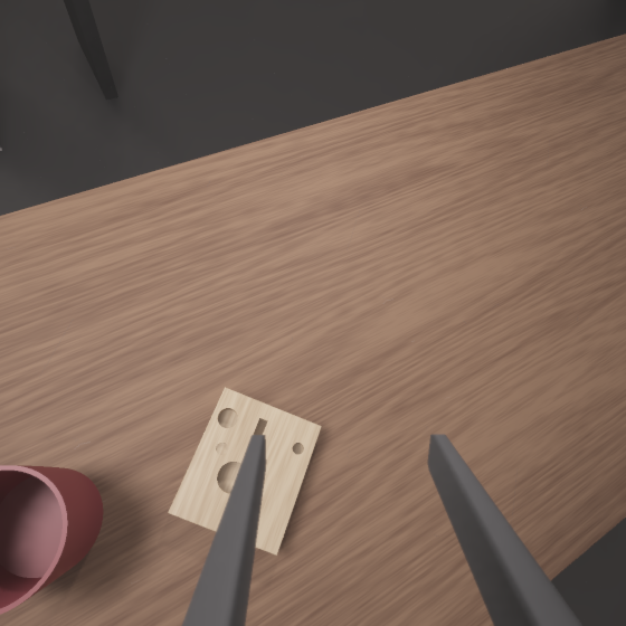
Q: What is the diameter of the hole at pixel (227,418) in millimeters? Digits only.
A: 20
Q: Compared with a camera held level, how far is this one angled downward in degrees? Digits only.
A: 68
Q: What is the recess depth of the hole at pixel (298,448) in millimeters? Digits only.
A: 13
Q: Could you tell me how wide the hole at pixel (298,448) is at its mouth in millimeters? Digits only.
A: 12
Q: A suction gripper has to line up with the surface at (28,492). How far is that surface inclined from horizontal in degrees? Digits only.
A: 0
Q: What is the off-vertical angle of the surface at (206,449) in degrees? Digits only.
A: 90
